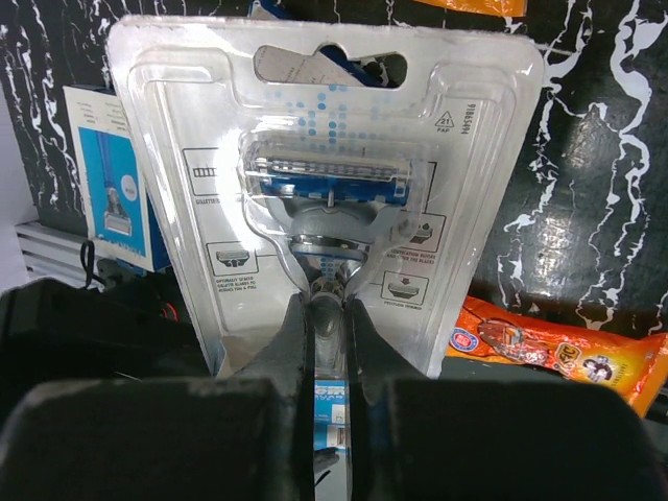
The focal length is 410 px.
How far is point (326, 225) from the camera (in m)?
0.12
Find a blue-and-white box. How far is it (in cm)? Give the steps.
Pixel: (121, 221)
Endpoints: (79, 88), (134, 266)
Size in the image = √((134 - 79)² + (266 - 88)²) = 186 px
Actual size ≈ 19.8 cm
Depth = focal length × actual size / size in the image = 410 × 19.8 / 186 = 43.6 cm
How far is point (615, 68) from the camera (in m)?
0.25
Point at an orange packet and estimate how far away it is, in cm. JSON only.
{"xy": [487, 334], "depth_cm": 32.0}
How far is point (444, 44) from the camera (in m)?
0.09
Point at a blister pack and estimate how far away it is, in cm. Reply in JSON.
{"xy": [320, 187], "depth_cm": 11.0}
